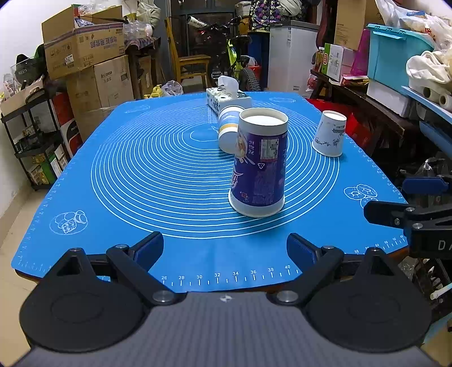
> Would the purple cup at column 258, row 166 turn out narrow enough for fingers spreading to 12 cm?
1: Yes
2: No
1
> From the camera's viewpoint, does the tissue box at column 226, row 97 sit closer or farther than the purple cup at column 258, row 166?
1: closer
2: farther
2
> Camera directions only: what left/right, up/down and forward/back move takes the blue-and-white cup at column 228, row 127 to the purple cup at column 258, row 166?
1: right 3.1 cm, down 8.3 cm and back 13.4 cm
2: left 3.1 cm, up 8.3 cm and back 13.4 cm
3: right 3.1 cm, up 8.3 cm and back 13.4 cm
4: left 3.1 cm, down 8.3 cm and back 13.4 cm
1
> Which way in the image, up or down, should the robot move the purple cup at column 258, row 166 to put it at the tissue box at column 226, row 97?
1: up
2: down
1
